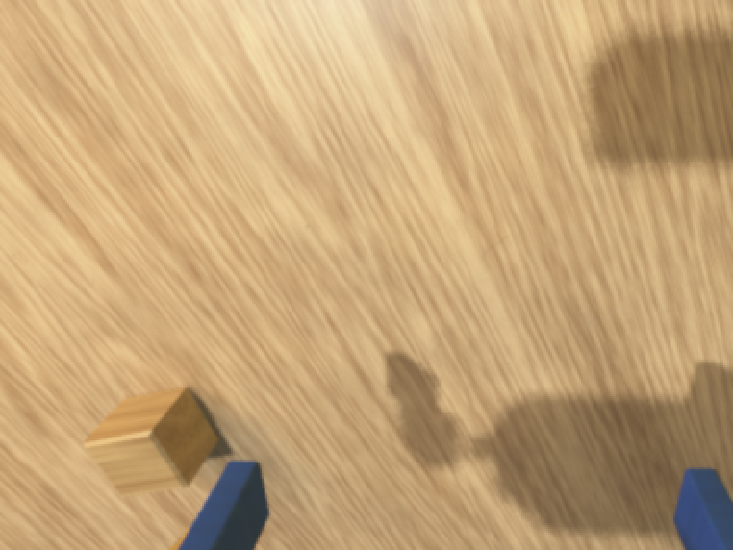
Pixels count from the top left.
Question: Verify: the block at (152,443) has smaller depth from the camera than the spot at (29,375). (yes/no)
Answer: yes

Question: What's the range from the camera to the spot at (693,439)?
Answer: 20.1 centimeters

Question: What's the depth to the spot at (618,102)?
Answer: 15.8 centimeters

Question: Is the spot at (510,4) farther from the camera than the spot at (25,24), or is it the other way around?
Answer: the spot at (25,24)

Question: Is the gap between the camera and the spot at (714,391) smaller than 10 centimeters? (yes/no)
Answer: no

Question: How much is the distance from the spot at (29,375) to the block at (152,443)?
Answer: 6.9 centimeters

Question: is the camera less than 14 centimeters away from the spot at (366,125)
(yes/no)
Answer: no

